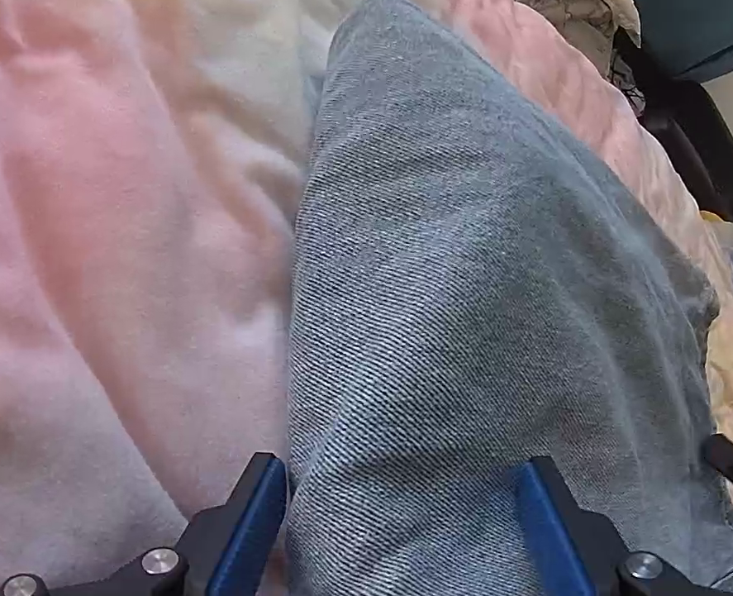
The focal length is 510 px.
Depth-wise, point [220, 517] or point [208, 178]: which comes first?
Point [220, 517]
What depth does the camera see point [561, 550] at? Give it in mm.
Around 81 millimetres
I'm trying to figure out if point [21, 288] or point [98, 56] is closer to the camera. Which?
Point [21, 288]
